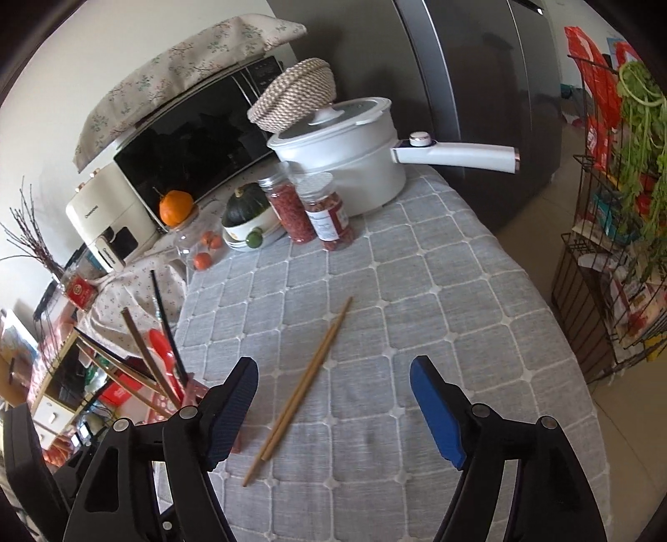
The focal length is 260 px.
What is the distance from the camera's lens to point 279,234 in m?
0.48

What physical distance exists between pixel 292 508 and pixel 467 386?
22.2cm

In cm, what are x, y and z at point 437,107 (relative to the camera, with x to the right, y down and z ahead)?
(20.5, -37.2, 38.6)

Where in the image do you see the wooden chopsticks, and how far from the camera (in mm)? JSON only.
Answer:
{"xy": [300, 392], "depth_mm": 280}

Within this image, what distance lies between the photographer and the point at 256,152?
54.0cm

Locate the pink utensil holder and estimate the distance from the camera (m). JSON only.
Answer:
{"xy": [167, 407], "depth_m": 0.241}

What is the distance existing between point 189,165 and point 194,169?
0.02 meters

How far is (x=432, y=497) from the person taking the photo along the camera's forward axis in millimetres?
164

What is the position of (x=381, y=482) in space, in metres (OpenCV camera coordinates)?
(0.044, 0.178, 0.192)

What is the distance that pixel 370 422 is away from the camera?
0.774 feet

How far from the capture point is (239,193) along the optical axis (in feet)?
1.49

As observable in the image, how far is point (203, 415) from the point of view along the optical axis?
2.84 inches

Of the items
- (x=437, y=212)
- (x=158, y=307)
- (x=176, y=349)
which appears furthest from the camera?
(x=437, y=212)

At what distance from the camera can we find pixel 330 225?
37.4 cm

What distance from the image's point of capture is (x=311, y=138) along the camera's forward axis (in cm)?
32.0

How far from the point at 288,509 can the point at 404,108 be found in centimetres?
73.0

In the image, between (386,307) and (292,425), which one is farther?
(386,307)

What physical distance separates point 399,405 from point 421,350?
66 mm

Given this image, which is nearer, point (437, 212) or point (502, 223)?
point (437, 212)
